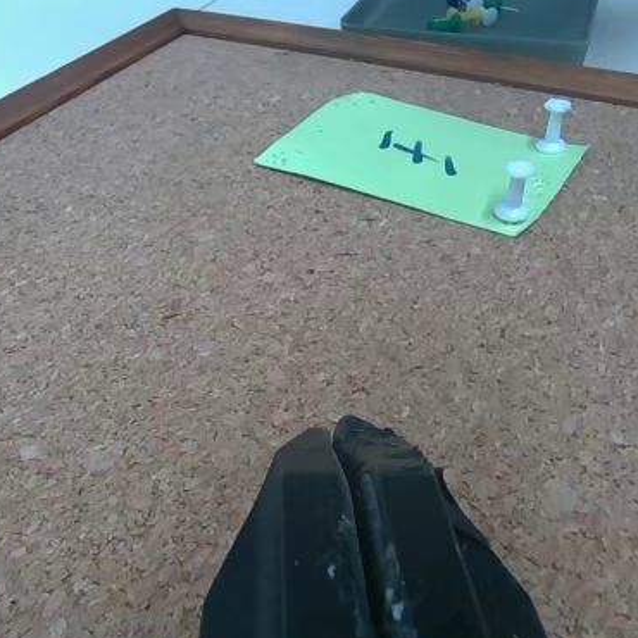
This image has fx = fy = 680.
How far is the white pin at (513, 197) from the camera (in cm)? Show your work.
Real size ≈ 1.3 cm
Edge pixels: (510, 223), (518, 161)
Size in the image = sqrt((518 - 510)^2 + (223 - 161)^2) = 63 px
Depth = focal length * real size / size in the image = 680 * 1.3 / 63 = 14.0 cm
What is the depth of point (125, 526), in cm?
10.3
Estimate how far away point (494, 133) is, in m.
0.183
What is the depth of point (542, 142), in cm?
17.6
